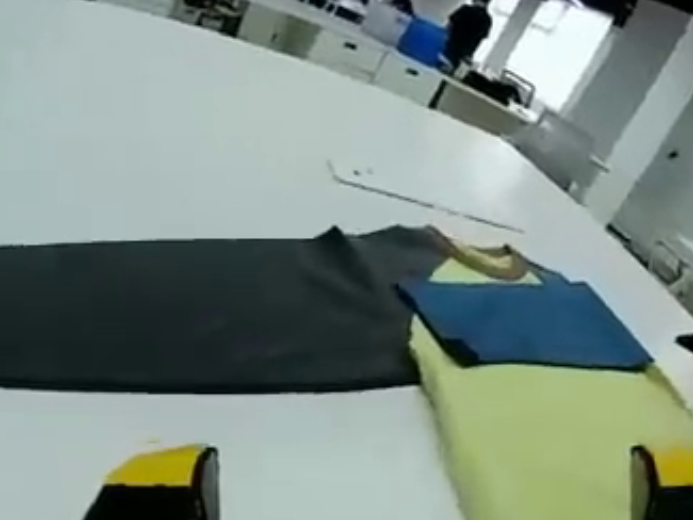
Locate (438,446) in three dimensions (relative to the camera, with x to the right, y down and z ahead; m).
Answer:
(0.049, 0.106, 0.235)

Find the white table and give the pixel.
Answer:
(37,145)

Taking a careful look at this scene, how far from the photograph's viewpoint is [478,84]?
2.68m

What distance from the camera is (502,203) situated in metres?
0.68

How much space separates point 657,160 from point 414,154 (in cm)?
494.7

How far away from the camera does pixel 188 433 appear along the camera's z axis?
0.607ft

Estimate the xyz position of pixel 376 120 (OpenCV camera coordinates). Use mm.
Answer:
(48, -244, 759)

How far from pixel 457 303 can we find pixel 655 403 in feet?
0.80

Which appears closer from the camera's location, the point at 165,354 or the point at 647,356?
the point at 165,354

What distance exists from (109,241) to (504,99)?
9.916 ft

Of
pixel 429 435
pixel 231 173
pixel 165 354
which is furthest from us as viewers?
pixel 231 173

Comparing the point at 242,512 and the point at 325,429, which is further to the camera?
the point at 325,429

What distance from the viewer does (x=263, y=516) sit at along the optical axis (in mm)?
166

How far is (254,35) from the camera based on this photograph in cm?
383.3

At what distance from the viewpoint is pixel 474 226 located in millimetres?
546

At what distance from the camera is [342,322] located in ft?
0.96

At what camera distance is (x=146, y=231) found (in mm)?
282

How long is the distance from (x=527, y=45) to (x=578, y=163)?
3.73 metres
